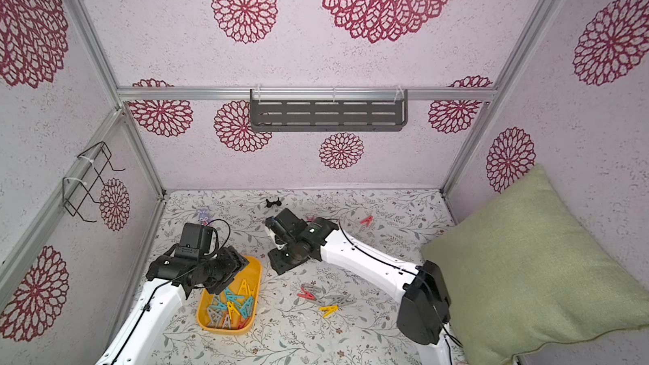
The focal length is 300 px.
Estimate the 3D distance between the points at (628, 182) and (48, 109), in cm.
125.7
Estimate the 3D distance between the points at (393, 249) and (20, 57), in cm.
111.3
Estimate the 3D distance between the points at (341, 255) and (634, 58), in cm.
70.1
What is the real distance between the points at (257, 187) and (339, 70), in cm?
55.4
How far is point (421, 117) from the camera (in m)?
1.05
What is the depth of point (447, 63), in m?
0.90
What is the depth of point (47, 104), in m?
0.70
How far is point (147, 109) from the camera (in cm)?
100.5
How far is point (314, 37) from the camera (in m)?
0.85
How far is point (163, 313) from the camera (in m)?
0.49
